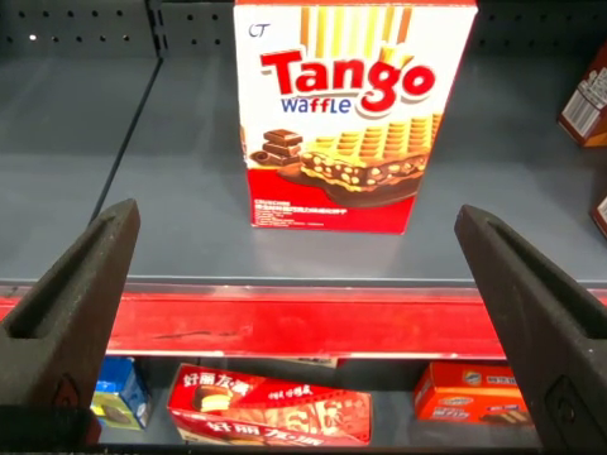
The wafer box at x=354, y=114 has a depth from the camera of 0.201 metres.
The wafer box at x=354, y=114 and the spot at x=524, y=320 are 0.133 metres apart.
The 3D distance between the spot at x=378, y=147 and the spot at x=306, y=336 comes to 0.112 metres.
